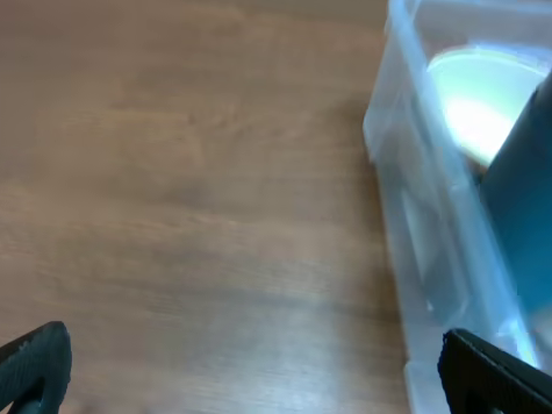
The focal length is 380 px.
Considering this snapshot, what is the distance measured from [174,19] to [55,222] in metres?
0.347

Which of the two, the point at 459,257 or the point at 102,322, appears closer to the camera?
the point at 459,257

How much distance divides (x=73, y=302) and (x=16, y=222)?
0.307 ft

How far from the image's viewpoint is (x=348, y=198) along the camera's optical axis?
0.367 metres

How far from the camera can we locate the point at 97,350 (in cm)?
25.5

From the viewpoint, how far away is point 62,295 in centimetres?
27.3

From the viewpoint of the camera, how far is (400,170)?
0.355m

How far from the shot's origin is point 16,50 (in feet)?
1.420

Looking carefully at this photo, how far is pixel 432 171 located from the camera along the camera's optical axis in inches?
9.77

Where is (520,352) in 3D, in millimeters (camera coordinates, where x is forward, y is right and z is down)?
(162, 103, 61)

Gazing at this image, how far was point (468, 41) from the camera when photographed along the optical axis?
36.5 cm

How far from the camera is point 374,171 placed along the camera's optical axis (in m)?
0.393

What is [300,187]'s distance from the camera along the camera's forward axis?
367mm

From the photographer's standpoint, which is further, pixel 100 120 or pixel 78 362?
pixel 100 120

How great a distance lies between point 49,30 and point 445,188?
1.655 ft

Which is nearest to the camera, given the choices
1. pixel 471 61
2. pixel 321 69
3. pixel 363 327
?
pixel 363 327

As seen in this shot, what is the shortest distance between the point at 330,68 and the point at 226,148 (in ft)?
0.662

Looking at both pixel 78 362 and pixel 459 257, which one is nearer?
pixel 459 257

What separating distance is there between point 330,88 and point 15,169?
35.1cm

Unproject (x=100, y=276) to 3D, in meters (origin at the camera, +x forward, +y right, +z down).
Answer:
(0.287, -0.137, 0.054)

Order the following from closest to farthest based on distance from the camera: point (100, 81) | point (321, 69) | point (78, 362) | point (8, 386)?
point (8, 386)
point (78, 362)
point (100, 81)
point (321, 69)

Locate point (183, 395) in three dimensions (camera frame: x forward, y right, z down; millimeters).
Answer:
(247, -62, 126)

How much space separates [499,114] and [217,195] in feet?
0.970
